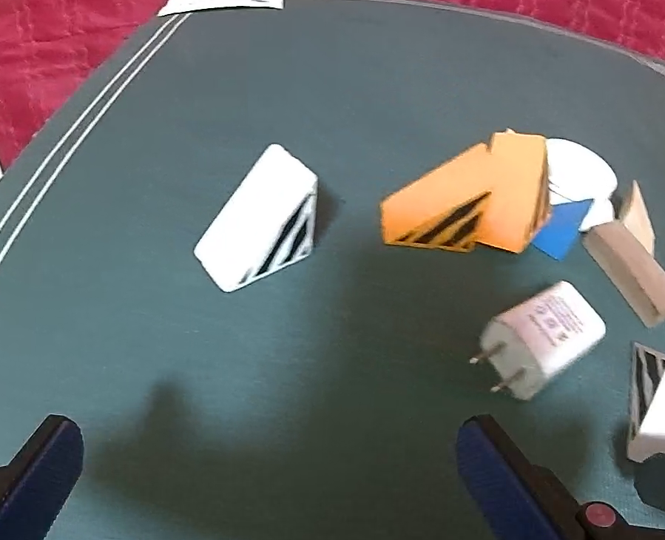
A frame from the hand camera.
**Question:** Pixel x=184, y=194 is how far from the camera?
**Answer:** 22.1 cm

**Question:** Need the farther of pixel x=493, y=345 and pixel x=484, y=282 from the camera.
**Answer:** pixel x=484, y=282

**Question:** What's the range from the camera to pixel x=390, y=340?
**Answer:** 16.9 cm

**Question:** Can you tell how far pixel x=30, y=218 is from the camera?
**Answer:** 20.3 cm

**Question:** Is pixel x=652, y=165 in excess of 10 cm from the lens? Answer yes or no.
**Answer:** yes

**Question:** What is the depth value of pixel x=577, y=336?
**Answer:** 15.0 cm

